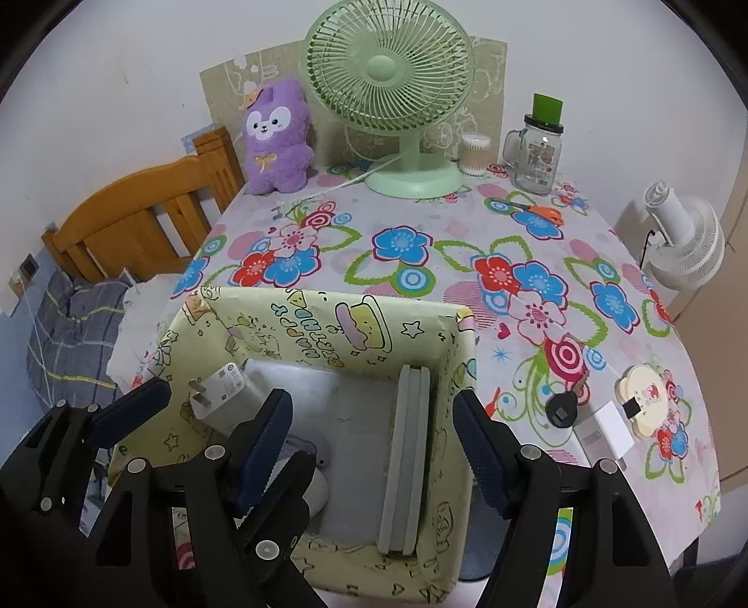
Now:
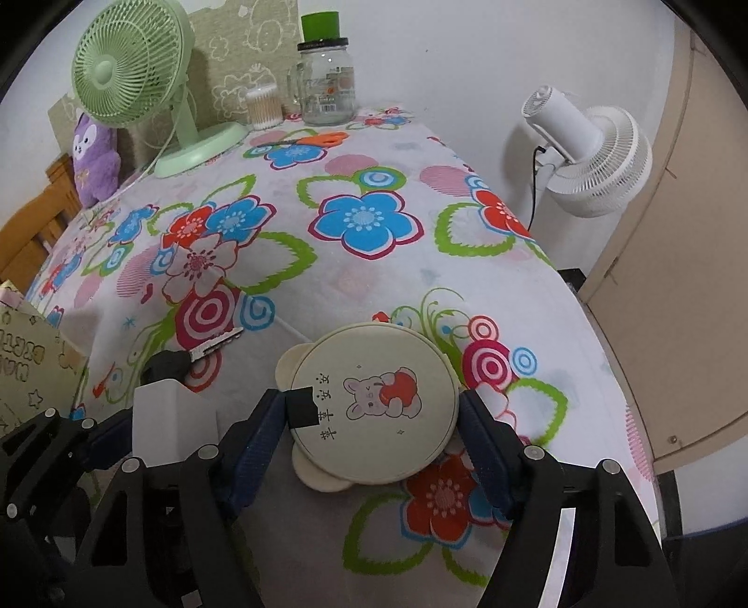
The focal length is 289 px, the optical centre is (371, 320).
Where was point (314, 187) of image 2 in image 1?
[577, 268]
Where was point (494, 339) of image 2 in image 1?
[671, 380]
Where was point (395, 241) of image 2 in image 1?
[632, 324]
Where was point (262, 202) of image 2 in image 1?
[551, 272]
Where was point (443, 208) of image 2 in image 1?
[641, 302]
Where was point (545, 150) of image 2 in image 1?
[655, 233]
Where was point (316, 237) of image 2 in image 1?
[602, 314]
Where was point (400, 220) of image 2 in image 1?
[629, 309]
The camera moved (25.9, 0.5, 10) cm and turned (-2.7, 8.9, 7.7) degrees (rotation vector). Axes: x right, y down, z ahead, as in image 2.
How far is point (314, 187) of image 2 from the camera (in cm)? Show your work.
Same point in image 1: (577, 268)
Lens distortion: too large to triangulate
Depth ≈ 23.7 cm
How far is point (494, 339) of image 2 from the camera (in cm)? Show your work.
Same point in image 1: (671, 380)
Lens distortion: too large to triangulate
Depth ≈ 14.3 cm
